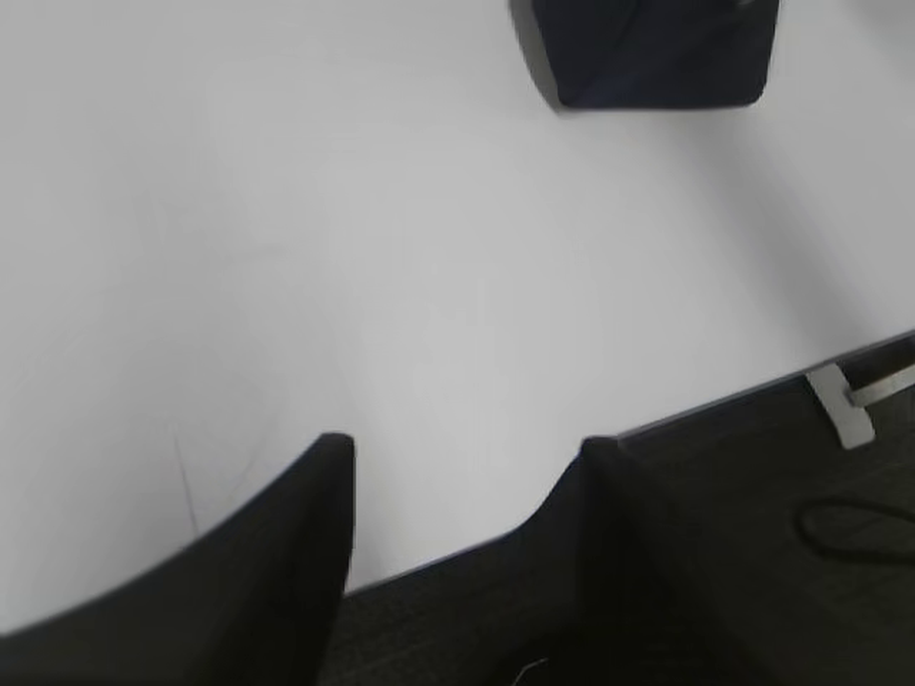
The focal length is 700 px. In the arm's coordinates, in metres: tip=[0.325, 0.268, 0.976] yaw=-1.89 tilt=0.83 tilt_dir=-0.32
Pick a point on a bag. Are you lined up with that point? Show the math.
Bag: at (618, 53)
Where the gripper would land if lowered vertically: (452, 654)
Offset right in the picture ~ 0.092 m
Offset up in the picture ~ 0.307 m
Picture right, in the arm's axes = (cos(yaw), sin(yaw)) = (cos(-1.89), sin(-1.89)) = (-0.314, -0.949)
Picture up, in the arm's axes = (-sin(yaw), cos(yaw)) = (0.949, -0.314)
Move = offset right * picture right + offset up * picture up = 0.092 * (-0.314, -0.949) + 0.307 * (0.949, -0.314) = (0.262, -0.184) m
New position = tip + move = (0.325, 0.268) + (0.262, -0.184) = (0.587, 0.084) m
Distance to move = sqrt(0.262**2 + (-0.184)**2) = 0.320 m
Lined up (within 0.02 m)? 0.320 >= 0.02, so no
